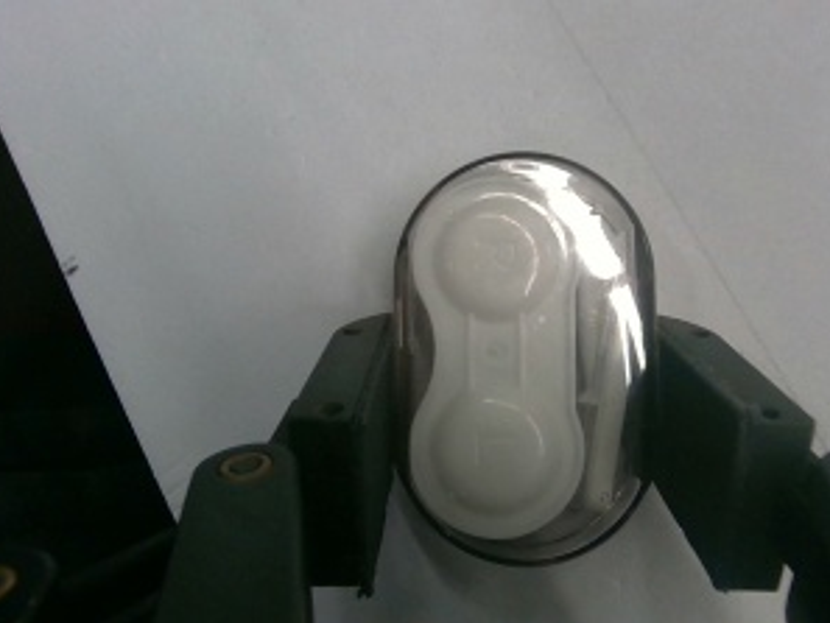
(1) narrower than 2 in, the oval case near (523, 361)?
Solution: Yep.
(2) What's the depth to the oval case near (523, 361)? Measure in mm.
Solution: 82 mm.
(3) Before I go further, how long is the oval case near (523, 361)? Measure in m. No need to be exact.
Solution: 0.06 m.
